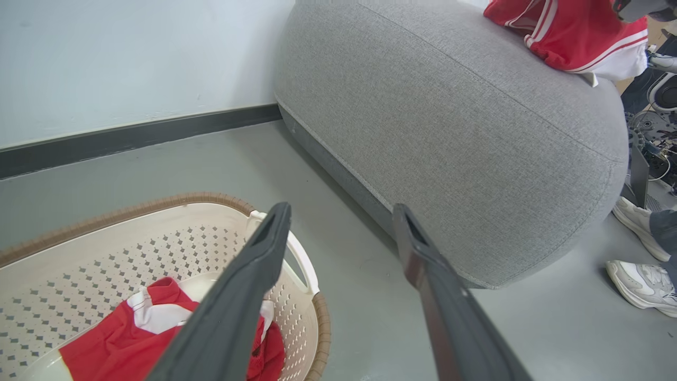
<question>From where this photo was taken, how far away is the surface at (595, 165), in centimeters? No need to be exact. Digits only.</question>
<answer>25</answer>
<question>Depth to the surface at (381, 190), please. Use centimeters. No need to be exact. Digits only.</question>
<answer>40</answer>
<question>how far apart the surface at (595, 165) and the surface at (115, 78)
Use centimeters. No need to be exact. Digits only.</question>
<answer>64</answer>
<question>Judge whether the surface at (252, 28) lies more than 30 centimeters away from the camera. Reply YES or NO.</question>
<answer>YES.</answer>
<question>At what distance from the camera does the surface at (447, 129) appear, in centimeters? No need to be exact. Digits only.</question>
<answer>31</answer>
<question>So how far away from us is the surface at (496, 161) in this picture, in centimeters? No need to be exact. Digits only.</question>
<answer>28</answer>
